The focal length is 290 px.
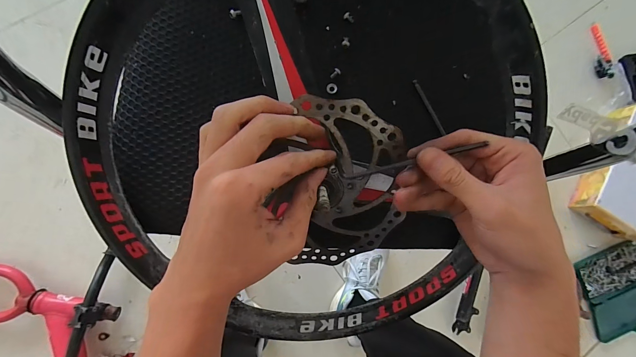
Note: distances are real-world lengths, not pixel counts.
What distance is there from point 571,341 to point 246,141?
25.9 cm

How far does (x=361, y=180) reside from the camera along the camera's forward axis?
0.246 meters

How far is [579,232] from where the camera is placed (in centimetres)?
87.0

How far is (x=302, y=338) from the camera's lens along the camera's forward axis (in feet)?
1.129

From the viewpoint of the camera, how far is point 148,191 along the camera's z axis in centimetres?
29.0

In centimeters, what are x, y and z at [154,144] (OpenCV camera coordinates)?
(-16.3, -3.4, 29.2)

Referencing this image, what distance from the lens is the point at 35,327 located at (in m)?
0.655

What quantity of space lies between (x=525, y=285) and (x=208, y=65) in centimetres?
34.3

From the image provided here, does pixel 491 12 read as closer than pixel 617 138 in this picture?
Yes

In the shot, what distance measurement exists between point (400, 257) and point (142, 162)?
67.8 cm

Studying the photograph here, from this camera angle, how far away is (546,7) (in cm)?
95.3

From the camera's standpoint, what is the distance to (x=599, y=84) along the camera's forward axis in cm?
88.1

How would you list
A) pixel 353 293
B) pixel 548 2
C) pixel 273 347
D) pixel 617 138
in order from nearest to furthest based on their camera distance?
1. pixel 617 138
2. pixel 353 293
3. pixel 273 347
4. pixel 548 2

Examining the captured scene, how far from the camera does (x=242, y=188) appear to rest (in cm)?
16.4

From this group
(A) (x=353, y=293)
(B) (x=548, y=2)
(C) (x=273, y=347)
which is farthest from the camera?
(B) (x=548, y=2)

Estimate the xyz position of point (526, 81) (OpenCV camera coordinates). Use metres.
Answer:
(0.177, -0.082, 0.249)

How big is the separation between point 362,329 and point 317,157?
247mm

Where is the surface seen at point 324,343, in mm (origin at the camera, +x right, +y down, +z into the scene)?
(17, 427, 754)

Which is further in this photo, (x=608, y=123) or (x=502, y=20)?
(x=608, y=123)

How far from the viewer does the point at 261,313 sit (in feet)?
1.137

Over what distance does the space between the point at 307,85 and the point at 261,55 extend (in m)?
0.043

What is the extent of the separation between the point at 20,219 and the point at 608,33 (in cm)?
175.1

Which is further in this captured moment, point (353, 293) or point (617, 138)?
point (353, 293)
